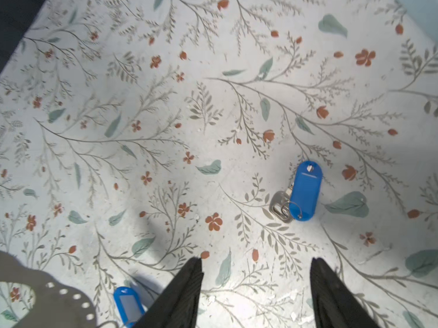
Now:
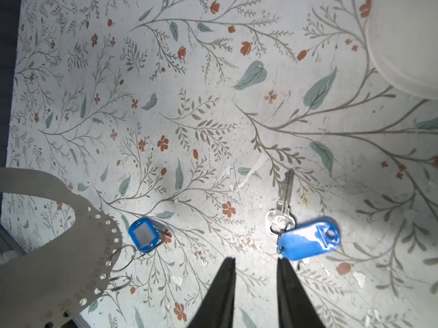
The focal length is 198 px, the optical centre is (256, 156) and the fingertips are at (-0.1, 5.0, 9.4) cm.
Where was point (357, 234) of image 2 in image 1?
out of view
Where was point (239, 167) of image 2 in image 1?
[309, 297]
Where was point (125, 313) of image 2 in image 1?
out of view
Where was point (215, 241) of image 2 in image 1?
out of view
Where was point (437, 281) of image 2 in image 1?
out of view
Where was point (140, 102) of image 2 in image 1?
[196, 160]
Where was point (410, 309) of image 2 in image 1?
out of view
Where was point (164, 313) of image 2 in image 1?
out of view
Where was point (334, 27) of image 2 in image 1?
out of view
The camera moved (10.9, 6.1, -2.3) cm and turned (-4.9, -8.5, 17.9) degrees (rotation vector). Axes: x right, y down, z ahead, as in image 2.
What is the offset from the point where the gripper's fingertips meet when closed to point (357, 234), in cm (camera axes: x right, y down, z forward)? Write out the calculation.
Same point in image 1: out of view, so can't triangulate
Depth by eye ≈ 13.8 cm
Right of the camera ≈ 7.1 cm
Down from the camera ≈ 5.2 cm
From the fingertips = (right, down, depth) − fingertips = (7.1, 5.2, 13.8) − (-0.1, 5.0, 9.4) = (7.2, 0.2, 4.4) cm
If I closed now, would that point be between the fingertips? no
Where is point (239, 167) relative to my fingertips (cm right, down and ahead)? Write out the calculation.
Same point in image 1: (309, 297)
Lens distortion: small
Corrected for the turn = (309, 297) rotated by (4.9, 8.5, -17.9) degrees = (378, 254)
Parallax in x = 378 − 239 = 139 px
Pixels from centre = 378 − 256 = 122 px
Depth = (focal length × move right − pixels from centre × move ahead) / parallax = (198 × 10.9 − 122 × (-2.3)) / 139 = (2158.2 − (-280.6)) / 139 = 2438.8 / 139 = 17.5 cm
Right of the camera = (x − centre x) × depth / focal length = (239 − 256) × 17.5 / 198 = -1.5 cm
Down from the camera = (y − centre y) × depth / focal length = (167 − 156) × 17.5 / 198 = 1.0 cm
From the fingertips = (right, down, depth) − fingertips = (-1.5, 1.0, 17.5) − (-0.1, 5.0, 9.4) = (-1.4, -4.0, 8.1) cm
If I closed now, would that point be between the fingertips? no
